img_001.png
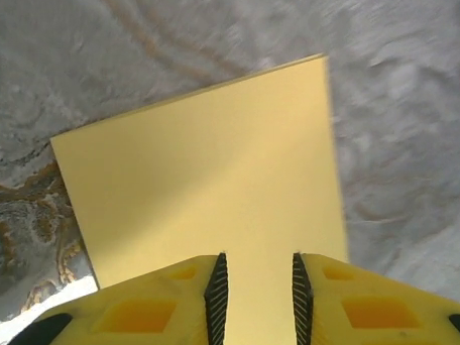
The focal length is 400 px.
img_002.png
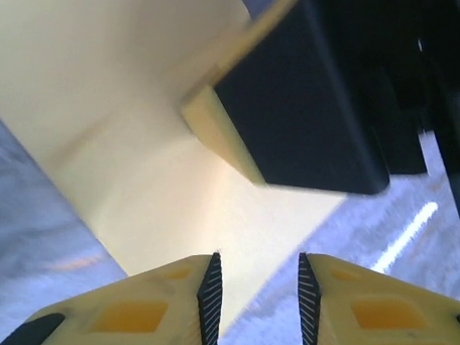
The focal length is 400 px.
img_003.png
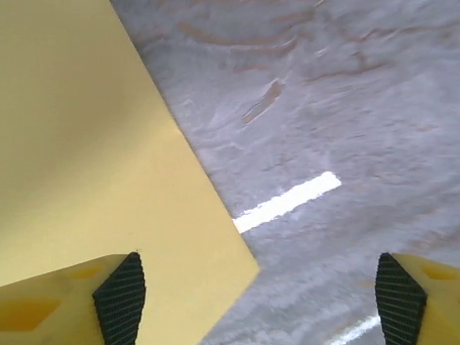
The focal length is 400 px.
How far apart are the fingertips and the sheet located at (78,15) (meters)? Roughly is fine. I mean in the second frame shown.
0.10 metres.

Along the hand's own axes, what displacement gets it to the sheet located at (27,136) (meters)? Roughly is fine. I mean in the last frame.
Left by 0.09 metres; up by 0.00 metres; forward by 0.07 metres.

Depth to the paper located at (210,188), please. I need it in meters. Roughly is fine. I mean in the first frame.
0.12 metres.

